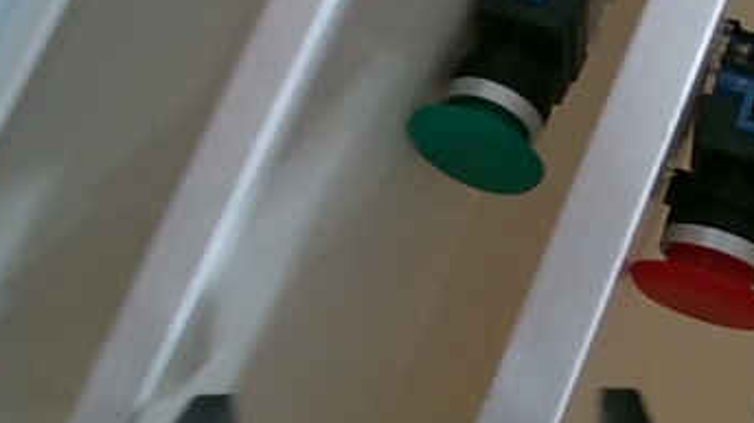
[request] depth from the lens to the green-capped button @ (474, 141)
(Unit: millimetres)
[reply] 217 millimetres.
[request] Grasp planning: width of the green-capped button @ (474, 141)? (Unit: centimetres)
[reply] 3.7 centimetres.
